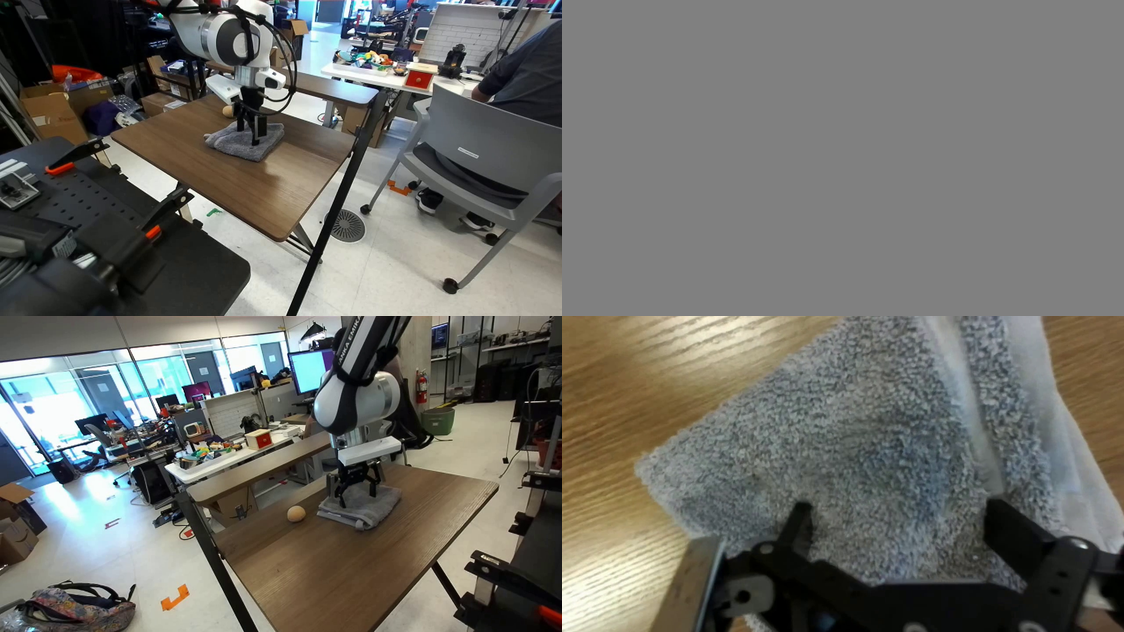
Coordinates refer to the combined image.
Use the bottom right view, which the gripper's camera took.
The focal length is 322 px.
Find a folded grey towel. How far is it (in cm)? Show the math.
Position in the image: (847, 425)
Opposite edges: (650, 453), (1090, 453)
Size in the image = 1090 − 650 = 440 px
Actual size ≈ 20.7 cm
Depth = focal length × actual size / size in the image = 322 × 20.7 / 440 = 15.1 cm
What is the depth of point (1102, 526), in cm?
15.7
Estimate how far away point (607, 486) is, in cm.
15.9
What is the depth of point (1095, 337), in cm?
14.4
